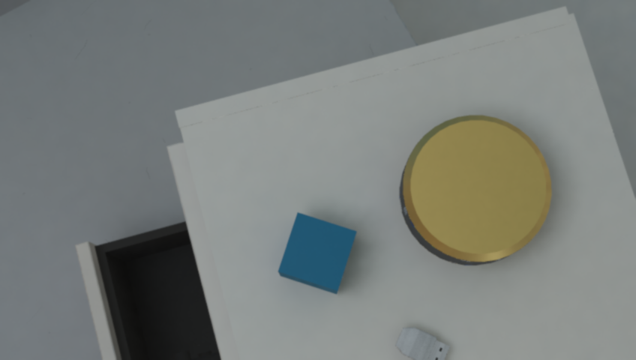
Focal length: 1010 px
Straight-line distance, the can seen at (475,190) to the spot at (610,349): 12.6 cm.
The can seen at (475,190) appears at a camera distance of 57.1 cm.
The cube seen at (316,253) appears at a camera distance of 56.5 cm.
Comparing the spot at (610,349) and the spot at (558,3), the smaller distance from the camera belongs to the spot at (610,349).
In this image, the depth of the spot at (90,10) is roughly 106.3 cm.
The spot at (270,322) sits 59.4 cm from the camera.
